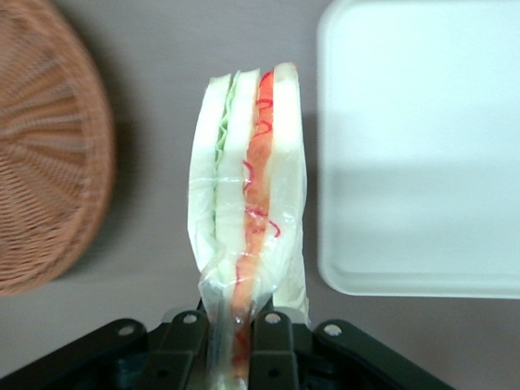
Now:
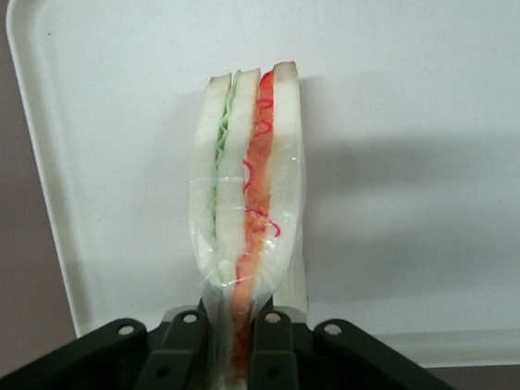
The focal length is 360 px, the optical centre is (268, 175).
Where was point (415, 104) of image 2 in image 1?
out of view
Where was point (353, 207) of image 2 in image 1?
out of view
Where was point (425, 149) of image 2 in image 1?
out of view
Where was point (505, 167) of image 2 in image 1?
out of view
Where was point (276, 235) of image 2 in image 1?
moved
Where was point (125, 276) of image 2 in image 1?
[358, 217]
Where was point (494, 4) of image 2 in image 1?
out of view
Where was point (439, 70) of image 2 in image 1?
out of view
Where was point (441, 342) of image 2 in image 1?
out of view
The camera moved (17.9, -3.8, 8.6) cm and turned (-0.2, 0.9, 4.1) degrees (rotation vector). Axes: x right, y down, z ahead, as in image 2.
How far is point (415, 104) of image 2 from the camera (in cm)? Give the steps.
In image 1: out of view, so can't triangulate
Depth by eye: about 21.2 cm
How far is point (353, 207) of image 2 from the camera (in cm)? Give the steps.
In image 1: out of view, so can't triangulate
Depth by eye: about 22.7 cm
